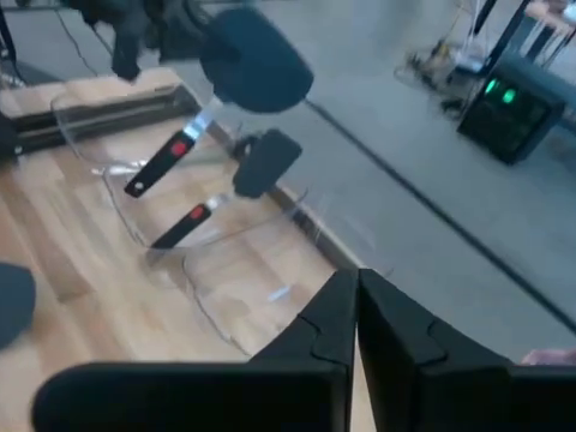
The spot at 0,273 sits 467 millimetres from the camera.
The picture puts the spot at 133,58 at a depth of 358 millimetres.
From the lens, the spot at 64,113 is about 727 millimetres away.
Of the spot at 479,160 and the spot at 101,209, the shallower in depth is the spot at 101,209.
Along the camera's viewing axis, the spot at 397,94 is 3004 millimetres out.
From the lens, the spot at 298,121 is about 2470 millimetres away.
